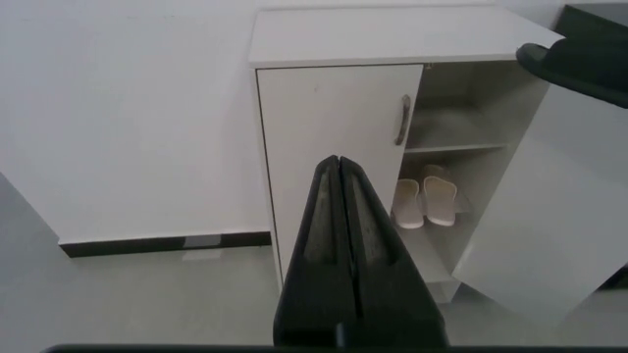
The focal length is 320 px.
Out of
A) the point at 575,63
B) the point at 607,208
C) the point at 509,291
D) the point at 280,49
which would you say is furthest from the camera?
the point at 509,291

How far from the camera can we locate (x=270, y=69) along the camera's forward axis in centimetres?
51.9

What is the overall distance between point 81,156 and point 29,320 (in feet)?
1.989

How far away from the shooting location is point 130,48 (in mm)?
745

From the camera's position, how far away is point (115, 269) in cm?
119.0

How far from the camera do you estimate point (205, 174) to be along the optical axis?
102.4cm

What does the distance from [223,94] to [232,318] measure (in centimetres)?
72.4

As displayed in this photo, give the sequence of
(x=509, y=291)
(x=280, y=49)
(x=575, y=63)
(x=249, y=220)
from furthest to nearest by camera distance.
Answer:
1. (x=249, y=220)
2. (x=509, y=291)
3. (x=280, y=49)
4. (x=575, y=63)

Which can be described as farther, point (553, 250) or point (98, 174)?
point (98, 174)

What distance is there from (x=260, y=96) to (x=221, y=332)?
2.718 ft

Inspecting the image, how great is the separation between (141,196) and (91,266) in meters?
0.404

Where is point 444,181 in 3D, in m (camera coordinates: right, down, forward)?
(0.375, 0.002, 0.924)

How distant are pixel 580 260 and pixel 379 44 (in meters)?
0.700

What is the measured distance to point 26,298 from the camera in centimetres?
110.5

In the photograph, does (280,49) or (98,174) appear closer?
(280,49)

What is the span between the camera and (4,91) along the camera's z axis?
0.781 metres

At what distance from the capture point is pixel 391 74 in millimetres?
546

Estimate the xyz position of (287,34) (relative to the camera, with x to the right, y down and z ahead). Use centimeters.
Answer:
(-5.1, -28.0, 61.1)

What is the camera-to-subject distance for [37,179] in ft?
3.180

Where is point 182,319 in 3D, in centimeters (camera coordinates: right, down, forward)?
(-44.0, 46.1, 106.2)

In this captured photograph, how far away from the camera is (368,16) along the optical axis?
27.91 inches

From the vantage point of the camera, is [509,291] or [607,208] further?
[509,291]

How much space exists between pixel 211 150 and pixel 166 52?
300 millimetres
